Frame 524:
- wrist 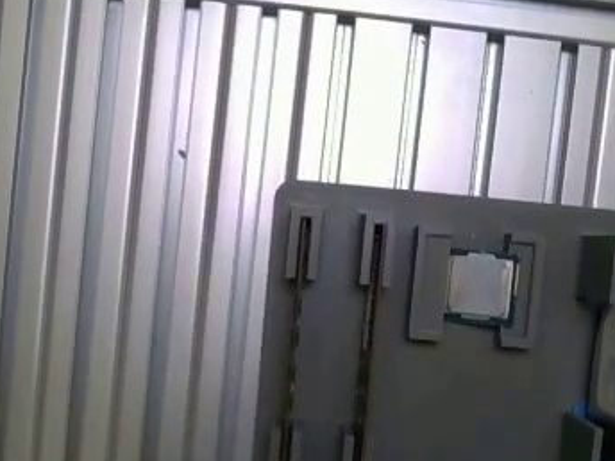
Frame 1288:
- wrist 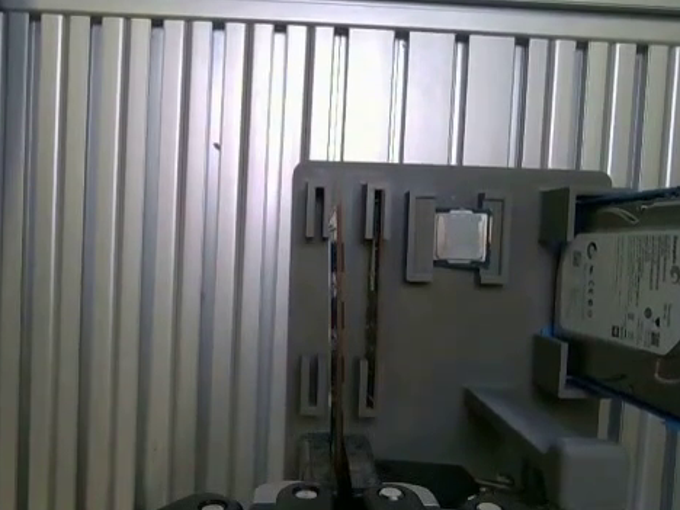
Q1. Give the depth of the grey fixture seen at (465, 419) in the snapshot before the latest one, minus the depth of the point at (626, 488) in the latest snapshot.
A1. 12 cm

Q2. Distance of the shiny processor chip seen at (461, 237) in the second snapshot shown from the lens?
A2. 37 cm

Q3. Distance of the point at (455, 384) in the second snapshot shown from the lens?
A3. 38 cm

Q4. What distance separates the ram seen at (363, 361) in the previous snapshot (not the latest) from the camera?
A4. 36 cm

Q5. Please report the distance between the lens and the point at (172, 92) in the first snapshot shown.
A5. 37 cm

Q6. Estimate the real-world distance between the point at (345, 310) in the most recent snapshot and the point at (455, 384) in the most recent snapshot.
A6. 9 cm

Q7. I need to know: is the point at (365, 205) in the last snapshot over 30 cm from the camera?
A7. yes

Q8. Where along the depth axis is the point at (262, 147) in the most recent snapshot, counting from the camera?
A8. 37 cm

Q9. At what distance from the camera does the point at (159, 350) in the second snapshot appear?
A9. 37 cm

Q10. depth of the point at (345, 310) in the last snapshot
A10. 37 cm

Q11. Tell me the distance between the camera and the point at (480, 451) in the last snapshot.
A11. 38 cm

